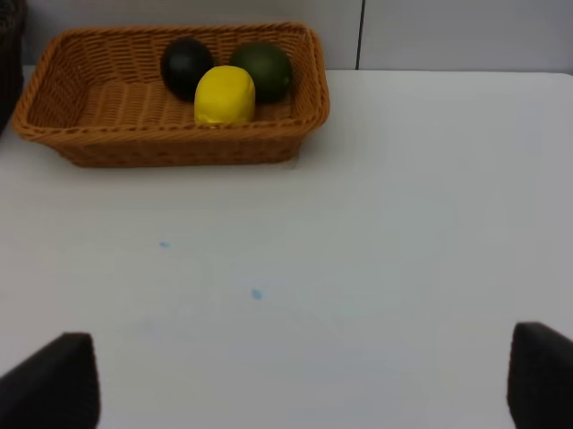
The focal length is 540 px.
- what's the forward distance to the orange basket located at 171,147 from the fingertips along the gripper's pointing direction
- Close to 15 inches.
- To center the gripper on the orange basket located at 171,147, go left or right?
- Hmm, left.
